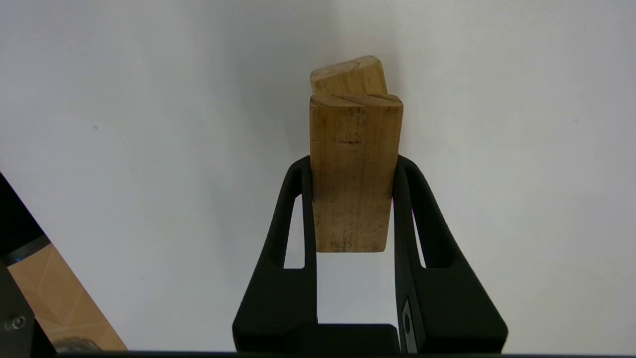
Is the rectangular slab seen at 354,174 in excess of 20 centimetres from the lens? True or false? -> false
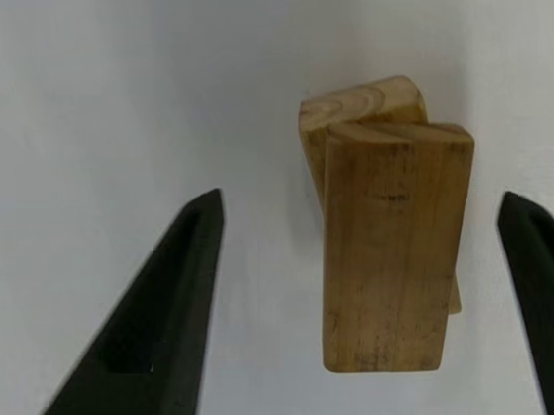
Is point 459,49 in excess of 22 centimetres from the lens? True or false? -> false
